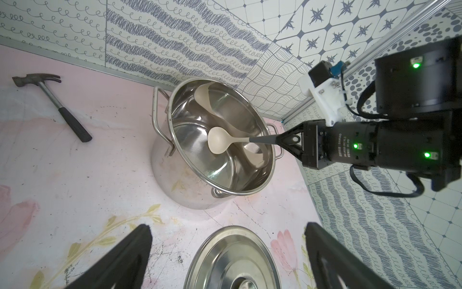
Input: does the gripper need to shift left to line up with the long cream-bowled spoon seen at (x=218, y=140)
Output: Yes.
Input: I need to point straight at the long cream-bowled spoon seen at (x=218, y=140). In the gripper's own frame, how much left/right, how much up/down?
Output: 0.029 m left; 0.136 m down.
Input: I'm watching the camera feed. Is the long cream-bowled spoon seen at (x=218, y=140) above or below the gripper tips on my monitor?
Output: Above.
